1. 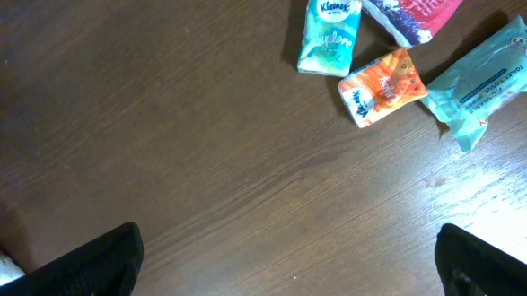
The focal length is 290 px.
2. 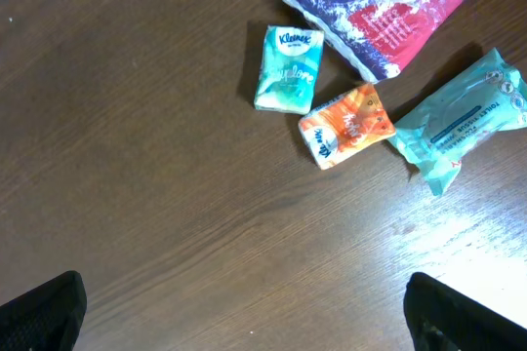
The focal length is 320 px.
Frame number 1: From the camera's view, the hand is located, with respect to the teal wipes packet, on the left.
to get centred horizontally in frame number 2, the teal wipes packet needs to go left.
